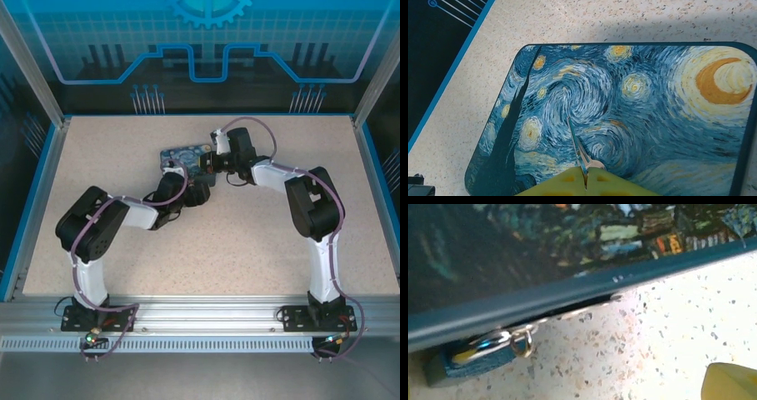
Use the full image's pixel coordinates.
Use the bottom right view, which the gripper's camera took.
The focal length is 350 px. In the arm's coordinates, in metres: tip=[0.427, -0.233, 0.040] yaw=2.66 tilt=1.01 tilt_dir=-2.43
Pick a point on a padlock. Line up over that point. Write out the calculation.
Padlock: pixel (463, 359)
Where the gripper would land: (511, 386)
Error right in the picture ≈ -0.023 m
Error up in the picture ≈ 0.005 m
Picture right, in the arm's axes = (cos(yaw), sin(yaw)) = (cos(2.66), sin(2.66)) = (-0.886, 0.463)
Picture up, in the arm's axes = (-sin(yaw), cos(yaw)) = (-0.463, -0.886)
Move = error right * picture right + error up * picture up = -0.023 * (-0.886, 0.463) + 0.005 * (-0.463, -0.886) = (0.018, -0.015) m
New position = tip + move = (0.427, -0.233) + (0.018, -0.015) = (0.445, -0.248) m
Length of the move = sqrt(0.018^2 + (-0.015)^2) = 0.023 m
Lined up before the move (within 0.02 m)? 0.023 >= 0.02, so no
